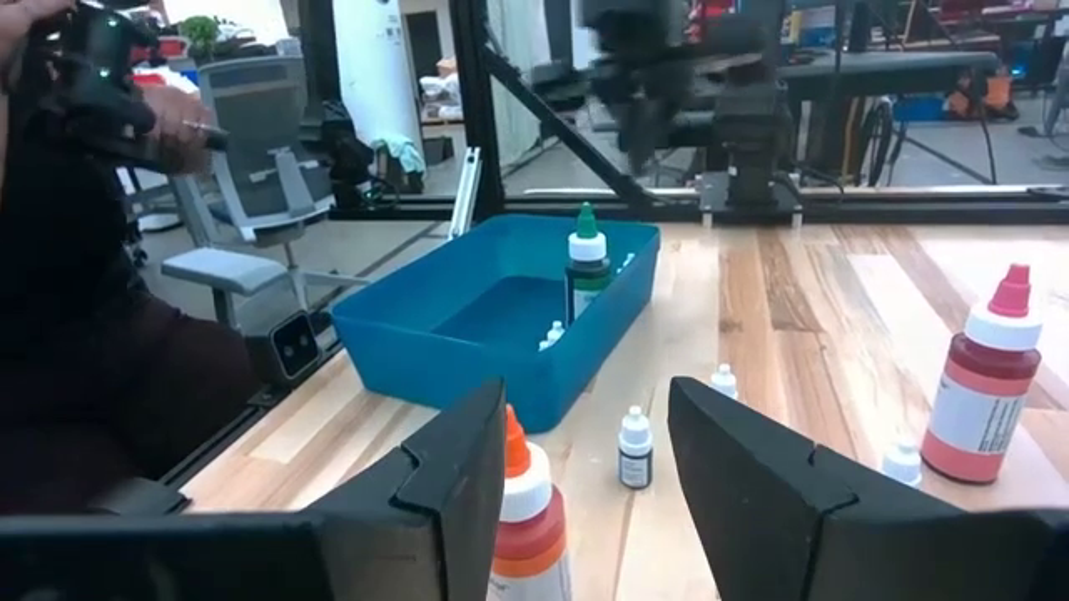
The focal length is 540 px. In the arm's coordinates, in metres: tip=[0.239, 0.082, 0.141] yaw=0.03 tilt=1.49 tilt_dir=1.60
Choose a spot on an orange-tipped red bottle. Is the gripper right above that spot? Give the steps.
Orange-tipped red bottle: pixel (525, 510)
Spot straight below the gripper: below the image
Offset right in the image ≈ -0.016 m
Offset up in the image ≈ 0.051 m
Image right, in the arm's axes = (cos(yaw), sin(yaw)) = (cos(0.03), sin(0.03)) = (1.000, 0.030)
Image up, in the arm's axes = (-sin(yaw), cos(yaw)) = (-0.030, 1.000)
Move = offset right × image right + offset up × image up = -0.016 × (1.000, 0.030) + 0.051 × (-0.030, 1.000) = (-0.018, 0.051) m
Target = tip + move = (0.239, 0.082) + (-0.018, 0.051) = (0.221, 0.133) m
Length of the move = √((-0.018)² + 0.051²) = 0.054 m
Lined up (within 0.02 m)? 0.054 ≥ 0.02, so no
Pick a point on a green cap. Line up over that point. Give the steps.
Green cap: pixel (583, 252)
Spot straight below the gripper: below the image
Offset right in the image ≈ 0.022 m
Offset up in the image ≈ 0.281 m
Image right, in the arm's axes = (cos(yaw), sin(yaw)) = (cos(0.03), sin(0.03)) = (1.000, 0.030)
Image up, in the arm's axes = (-sin(yaw), cos(yaw)) = (-0.030, 1.000)
Move = offset right × image right + offset up × image up = 0.022 × (1.000, 0.030) + 0.281 × (-0.030, 1.000) = (0.014, 0.282) m
Target = tip + move = (0.239, 0.082) + (0.014, 0.282) = (0.253, 0.364) m
Length of the move = √(0.014² + 0.282²) = 0.282 m
Lined up to begin with (within 0.02 m)? 0.282 ≥ 0.02, so no
